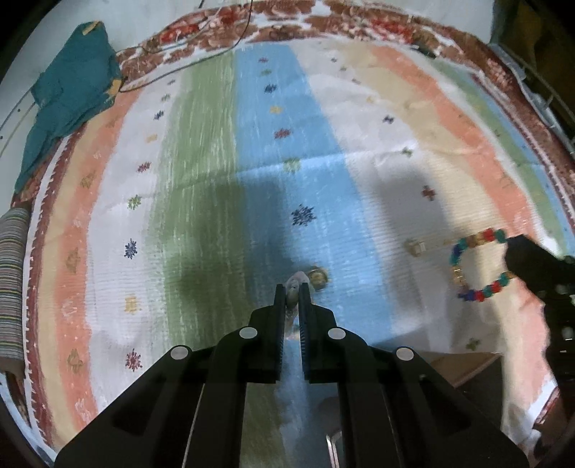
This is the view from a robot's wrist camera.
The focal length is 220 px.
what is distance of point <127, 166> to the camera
Seen from the camera, point <127, 166> lies at a depth of 23.6 centimeters.
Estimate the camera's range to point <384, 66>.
Along the camera's viewing axis, point <384, 66> is 32.5 centimeters out.
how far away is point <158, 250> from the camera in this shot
Looking through the camera, point <158, 250> is about 19.0 centimeters away.
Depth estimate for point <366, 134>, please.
The estimated depth of point <366, 134> from the camera is 23.7 centimeters.
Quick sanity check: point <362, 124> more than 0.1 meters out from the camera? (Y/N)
Y
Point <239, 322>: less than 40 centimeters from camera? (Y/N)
Y
